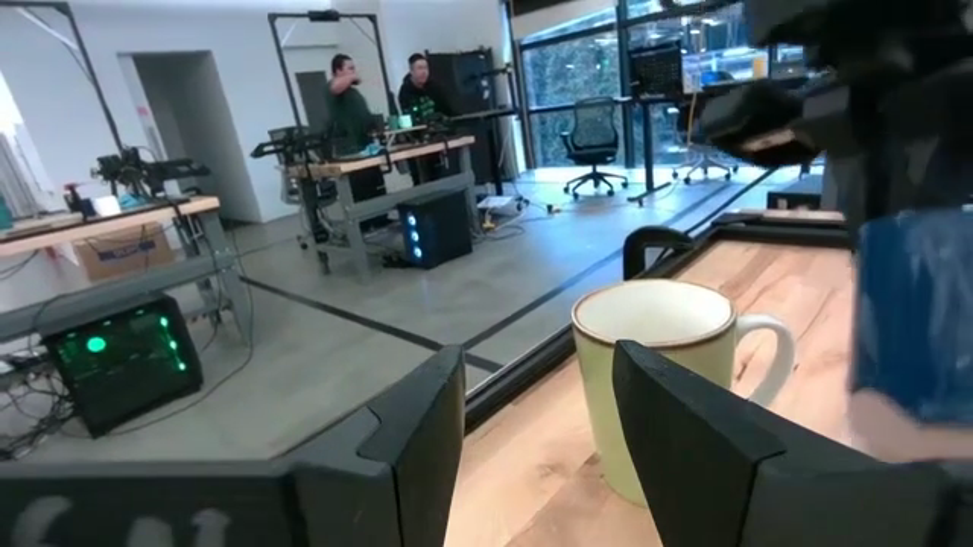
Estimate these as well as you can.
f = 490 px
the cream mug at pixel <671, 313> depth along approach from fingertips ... 16.1cm
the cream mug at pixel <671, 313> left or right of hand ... right
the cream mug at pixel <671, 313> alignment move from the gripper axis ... 9.2cm to the right, 6.0cm down
